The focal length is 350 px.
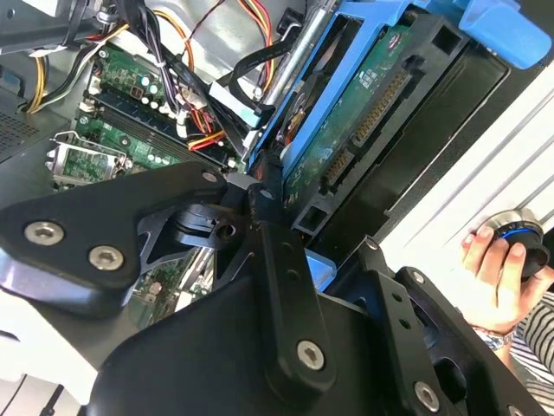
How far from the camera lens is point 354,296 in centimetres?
10.3

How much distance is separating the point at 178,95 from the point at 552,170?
1.325 ft

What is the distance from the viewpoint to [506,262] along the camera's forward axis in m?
0.374

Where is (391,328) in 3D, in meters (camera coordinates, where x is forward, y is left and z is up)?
(0.079, -0.027, -0.028)

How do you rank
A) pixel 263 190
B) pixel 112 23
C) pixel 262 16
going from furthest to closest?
pixel 112 23, pixel 262 16, pixel 263 190

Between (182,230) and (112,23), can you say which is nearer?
(182,230)

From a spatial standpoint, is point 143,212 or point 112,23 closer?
point 143,212

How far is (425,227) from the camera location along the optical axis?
42.2 centimetres

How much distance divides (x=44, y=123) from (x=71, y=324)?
13.54 inches

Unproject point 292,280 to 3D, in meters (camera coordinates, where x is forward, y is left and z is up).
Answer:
(0.079, -0.004, -0.017)

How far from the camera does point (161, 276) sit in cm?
43.9

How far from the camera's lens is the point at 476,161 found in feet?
1.234

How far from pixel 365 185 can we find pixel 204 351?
75 millimetres

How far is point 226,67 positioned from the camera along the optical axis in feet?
1.088

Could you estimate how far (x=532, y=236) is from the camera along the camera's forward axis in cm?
38.7

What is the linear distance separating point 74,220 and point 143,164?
0.319 metres

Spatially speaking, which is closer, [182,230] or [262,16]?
[182,230]

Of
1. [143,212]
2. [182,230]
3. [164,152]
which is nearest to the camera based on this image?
[143,212]

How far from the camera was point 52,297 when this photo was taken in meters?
0.061

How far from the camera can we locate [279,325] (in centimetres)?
6.5

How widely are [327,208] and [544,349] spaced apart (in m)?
0.745

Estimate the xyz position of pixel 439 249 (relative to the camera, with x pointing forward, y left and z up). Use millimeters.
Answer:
(438, -210, -55)
